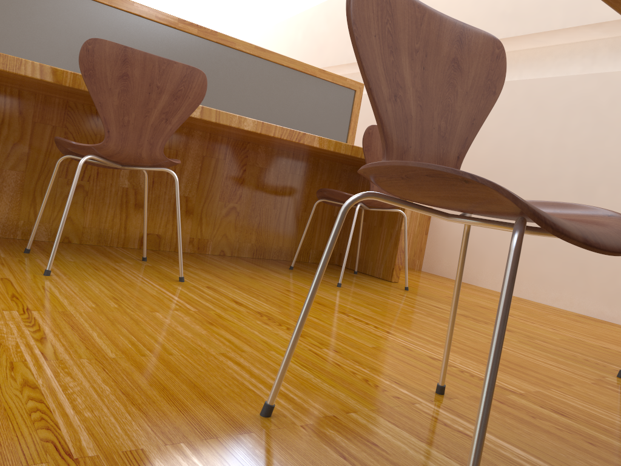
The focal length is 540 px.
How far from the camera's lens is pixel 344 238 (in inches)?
117

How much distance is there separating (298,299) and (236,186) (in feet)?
3.13

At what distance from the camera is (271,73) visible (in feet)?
8.71

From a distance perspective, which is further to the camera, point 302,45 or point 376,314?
point 302,45

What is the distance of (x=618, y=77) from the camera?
8.65 ft

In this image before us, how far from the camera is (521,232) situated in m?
0.58

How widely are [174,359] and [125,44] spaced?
168 cm

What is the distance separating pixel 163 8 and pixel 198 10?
1427 mm

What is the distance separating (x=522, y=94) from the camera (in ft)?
10.0

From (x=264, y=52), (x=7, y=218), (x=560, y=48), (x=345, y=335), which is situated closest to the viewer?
(x=345, y=335)

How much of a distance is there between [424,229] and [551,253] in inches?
33.4

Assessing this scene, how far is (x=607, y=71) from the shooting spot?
290 cm

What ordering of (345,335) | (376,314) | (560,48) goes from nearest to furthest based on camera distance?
(345,335) < (376,314) < (560,48)

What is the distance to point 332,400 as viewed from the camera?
3.06 ft

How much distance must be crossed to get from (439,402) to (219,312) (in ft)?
2.14

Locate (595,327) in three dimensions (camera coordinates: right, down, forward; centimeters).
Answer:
(121, 40, 229)

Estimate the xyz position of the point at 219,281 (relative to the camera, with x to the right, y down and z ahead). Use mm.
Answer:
(-320, 170, 1897)

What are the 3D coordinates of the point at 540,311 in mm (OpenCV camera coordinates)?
(1072, 367, 2512)

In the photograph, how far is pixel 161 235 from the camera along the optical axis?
240 cm

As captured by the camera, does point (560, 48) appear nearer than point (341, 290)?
No

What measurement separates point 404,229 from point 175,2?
667cm

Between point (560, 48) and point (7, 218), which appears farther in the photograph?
point (560, 48)

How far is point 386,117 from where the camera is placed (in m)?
0.83
